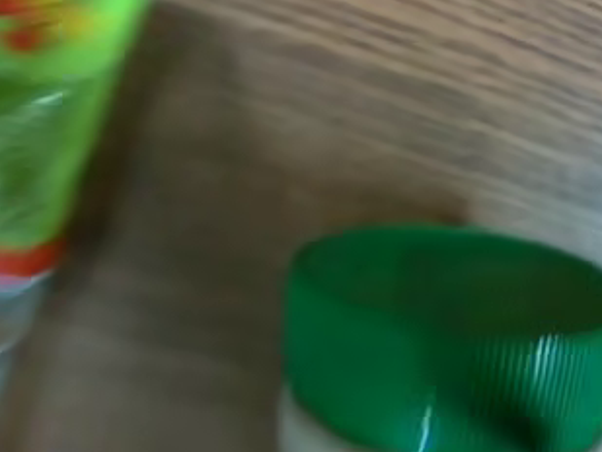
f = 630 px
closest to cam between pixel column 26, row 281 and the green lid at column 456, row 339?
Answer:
green lid at column 456, row 339
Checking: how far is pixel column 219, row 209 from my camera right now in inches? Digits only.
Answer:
5.9
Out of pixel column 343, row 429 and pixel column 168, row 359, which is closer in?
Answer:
pixel column 343, row 429
